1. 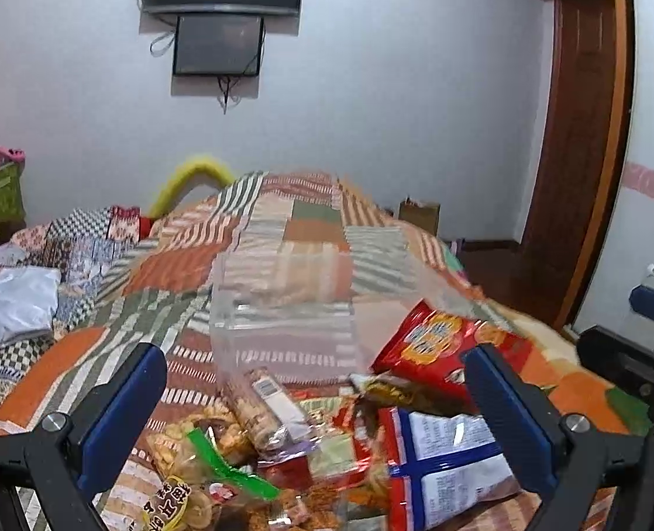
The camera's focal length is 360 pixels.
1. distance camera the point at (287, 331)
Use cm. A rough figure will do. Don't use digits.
thirty-seven centimetres
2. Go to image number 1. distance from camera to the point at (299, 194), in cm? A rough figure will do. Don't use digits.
eighty-four centimetres
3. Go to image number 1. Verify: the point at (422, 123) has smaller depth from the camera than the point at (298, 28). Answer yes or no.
no
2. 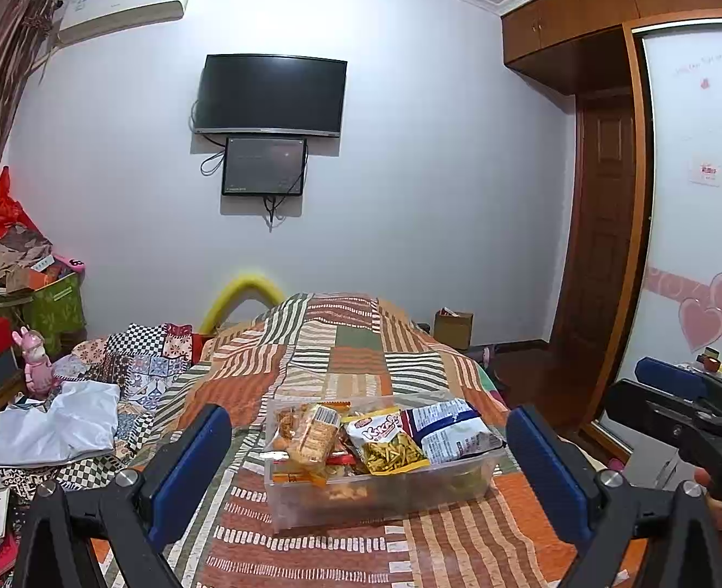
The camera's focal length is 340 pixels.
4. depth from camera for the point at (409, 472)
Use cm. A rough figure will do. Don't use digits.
twenty-nine centimetres
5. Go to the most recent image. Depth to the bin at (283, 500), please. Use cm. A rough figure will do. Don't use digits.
twenty-six centimetres
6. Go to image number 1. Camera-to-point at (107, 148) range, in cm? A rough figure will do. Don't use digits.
one hundred forty-two centimetres
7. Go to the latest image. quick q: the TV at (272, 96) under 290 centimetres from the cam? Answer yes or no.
yes
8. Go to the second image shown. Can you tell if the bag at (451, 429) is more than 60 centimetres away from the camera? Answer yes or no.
no
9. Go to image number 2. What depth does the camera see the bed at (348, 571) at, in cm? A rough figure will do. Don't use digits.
twenty-three centimetres
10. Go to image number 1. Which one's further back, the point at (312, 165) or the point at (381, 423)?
the point at (312, 165)
